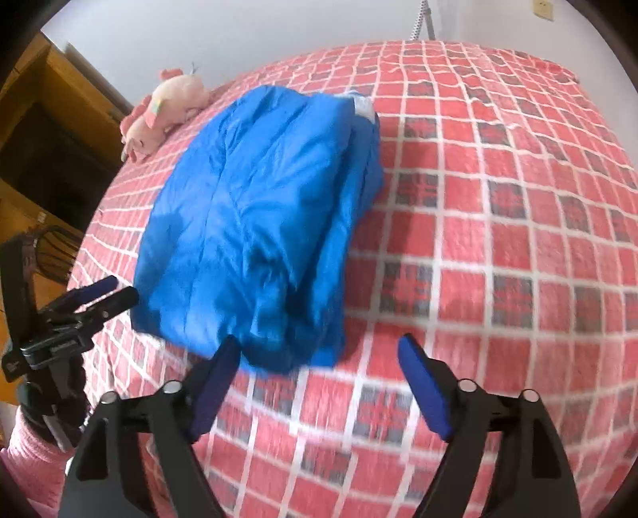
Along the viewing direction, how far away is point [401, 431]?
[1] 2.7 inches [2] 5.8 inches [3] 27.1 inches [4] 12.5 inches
[2] 5.8 inches

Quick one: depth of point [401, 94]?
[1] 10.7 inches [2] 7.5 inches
[1] 10.7 inches

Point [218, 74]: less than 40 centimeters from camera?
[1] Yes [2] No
[2] No

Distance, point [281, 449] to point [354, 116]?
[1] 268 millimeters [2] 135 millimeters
[1] 268 millimeters

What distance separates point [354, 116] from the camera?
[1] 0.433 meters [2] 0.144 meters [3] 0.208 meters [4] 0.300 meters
[2] 0.144 meters

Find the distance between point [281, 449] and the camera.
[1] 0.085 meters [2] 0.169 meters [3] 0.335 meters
[2] 0.169 meters

